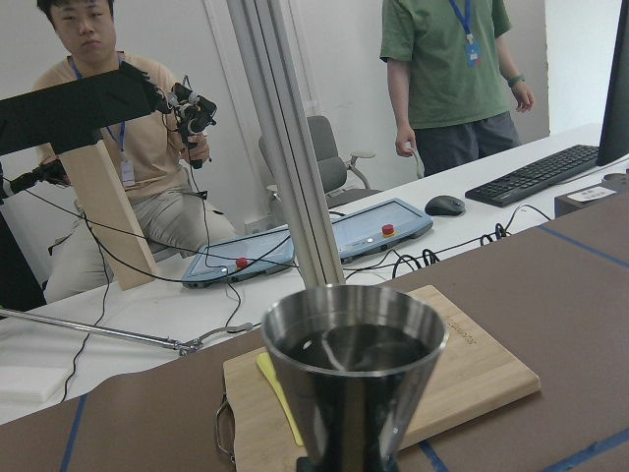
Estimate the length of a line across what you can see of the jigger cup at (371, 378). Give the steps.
Physical size ≈ 6.6 cm
Edges: (277, 378), (428, 378)
Apparent size = 428 − 277 = 151 px
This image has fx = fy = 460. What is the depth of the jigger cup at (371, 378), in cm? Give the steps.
Distance from the camera = focal length × physical size / apparent size = 460 × 6.6 / 151 = 20.1 cm
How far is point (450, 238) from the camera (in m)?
1.07
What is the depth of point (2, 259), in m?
2.24
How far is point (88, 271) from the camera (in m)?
1.41
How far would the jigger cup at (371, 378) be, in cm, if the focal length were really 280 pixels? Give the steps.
Distance from the camera = focal length × physical size / apparent size = 280 × 6.6 / 151 = 12.2 cm
